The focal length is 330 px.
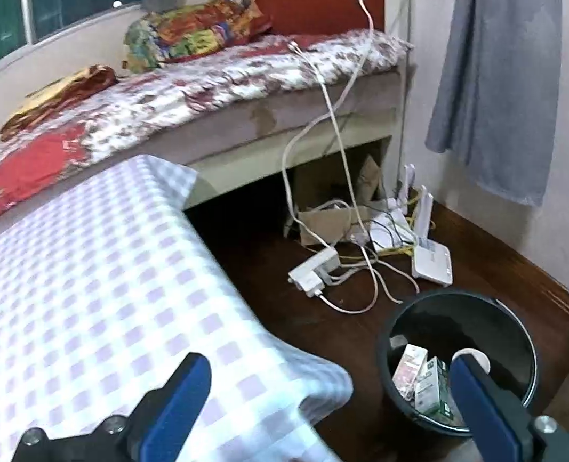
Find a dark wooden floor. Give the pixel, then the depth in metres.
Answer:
[314,321], 0.729 metres

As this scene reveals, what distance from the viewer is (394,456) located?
0.456m

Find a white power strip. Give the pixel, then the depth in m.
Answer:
[314,270], 0.794 m

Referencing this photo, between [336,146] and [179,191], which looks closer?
[179,191]

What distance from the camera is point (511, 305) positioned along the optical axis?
2.205ft

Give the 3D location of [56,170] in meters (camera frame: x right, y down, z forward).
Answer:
(-0.416, -0.121, 0.481)

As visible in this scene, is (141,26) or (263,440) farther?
(141,26)

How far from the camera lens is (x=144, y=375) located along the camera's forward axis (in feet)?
0.618

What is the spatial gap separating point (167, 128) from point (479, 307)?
624 mm

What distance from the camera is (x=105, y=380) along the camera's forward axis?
189 millimetres

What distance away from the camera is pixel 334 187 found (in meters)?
1.084

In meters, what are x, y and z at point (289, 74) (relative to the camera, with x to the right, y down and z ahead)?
(0.002, -0.333, 0.639)

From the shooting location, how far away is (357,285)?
0.799 m

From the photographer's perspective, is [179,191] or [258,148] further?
[258,148]

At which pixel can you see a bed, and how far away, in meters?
(175, 86), 0.598 meters

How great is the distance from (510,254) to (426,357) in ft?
1.562

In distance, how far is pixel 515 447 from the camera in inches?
2.00

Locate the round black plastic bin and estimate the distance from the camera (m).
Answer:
(506, 341), 0.405 m

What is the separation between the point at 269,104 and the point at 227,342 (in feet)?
1.866

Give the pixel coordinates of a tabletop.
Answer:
[69, 289]

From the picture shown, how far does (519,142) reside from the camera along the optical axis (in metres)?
0.460

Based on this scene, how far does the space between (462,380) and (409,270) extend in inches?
30.65

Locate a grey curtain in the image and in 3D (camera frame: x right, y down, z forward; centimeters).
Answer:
(501, 43), at (36.2, -34.9, 41.3)
